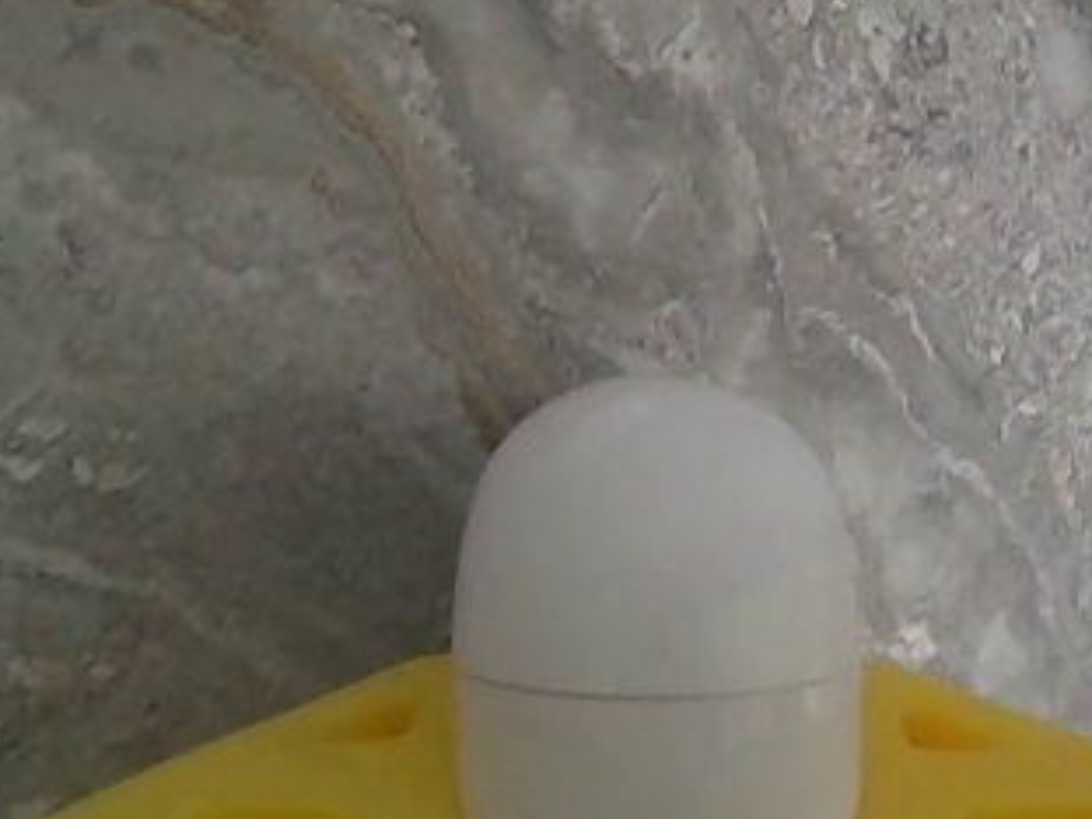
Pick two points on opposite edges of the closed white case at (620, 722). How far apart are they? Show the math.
True size: about 2.1 cm
Edge pixels: (460, 722), (859, 722)
Size in the image = 859 - 460 = 399 px
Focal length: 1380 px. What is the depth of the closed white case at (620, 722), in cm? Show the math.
Distance from the camera = focal length * true size / size in the image = 1380 * 2.1 / 399 = 7.3 cm
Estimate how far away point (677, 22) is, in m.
0.139
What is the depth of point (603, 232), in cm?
13.0
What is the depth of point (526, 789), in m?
0.069
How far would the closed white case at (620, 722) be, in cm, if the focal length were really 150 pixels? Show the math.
Distance from the camera = focal length * true size / size in the image = 150 * 2.1 / 399 = 0.8 cm
